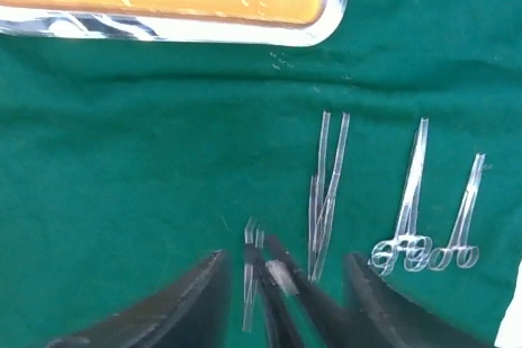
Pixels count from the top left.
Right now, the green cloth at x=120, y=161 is 22.1 cm from the gripper tips.
